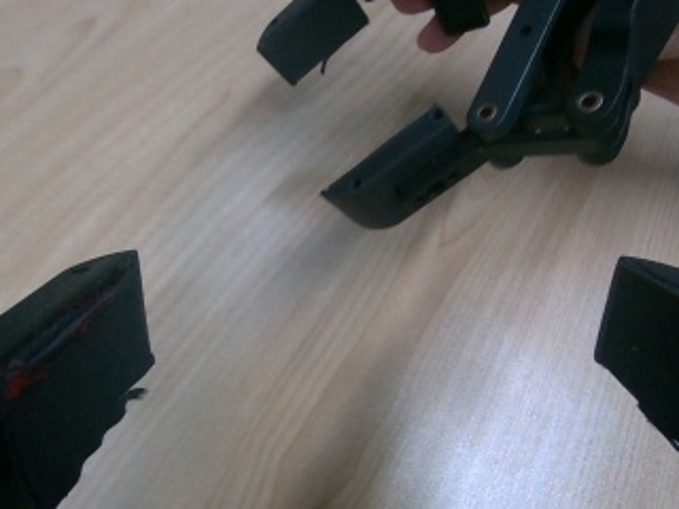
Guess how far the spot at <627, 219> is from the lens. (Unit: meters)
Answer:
Looks like 0.219 m.
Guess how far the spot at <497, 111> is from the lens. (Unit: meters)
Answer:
Looks like 0.111 m.
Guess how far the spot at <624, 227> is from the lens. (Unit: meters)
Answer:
Looks like 0.216 m.
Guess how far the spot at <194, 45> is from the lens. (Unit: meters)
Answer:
Looks like 0.245 m.
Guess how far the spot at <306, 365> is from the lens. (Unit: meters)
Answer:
Looks like 0.168 m.
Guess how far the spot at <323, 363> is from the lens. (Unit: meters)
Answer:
Looks like 0.169 m.
